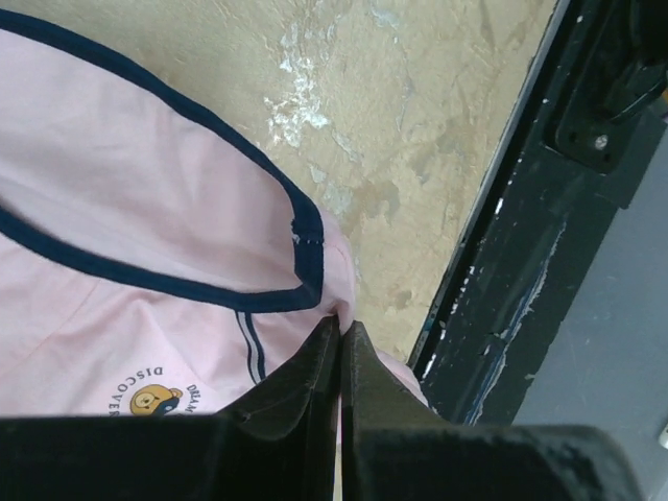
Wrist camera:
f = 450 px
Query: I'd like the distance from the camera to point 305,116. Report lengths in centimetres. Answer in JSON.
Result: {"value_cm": 20.6}
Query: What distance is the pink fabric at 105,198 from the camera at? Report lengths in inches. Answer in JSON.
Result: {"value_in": 7.2}
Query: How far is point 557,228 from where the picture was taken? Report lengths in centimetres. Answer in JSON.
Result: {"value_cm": 29.7}
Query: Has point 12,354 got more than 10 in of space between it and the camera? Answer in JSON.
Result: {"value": false}
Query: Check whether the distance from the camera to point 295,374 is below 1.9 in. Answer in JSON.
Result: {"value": false}
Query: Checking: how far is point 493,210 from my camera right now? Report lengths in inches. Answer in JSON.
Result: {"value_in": 10.7}
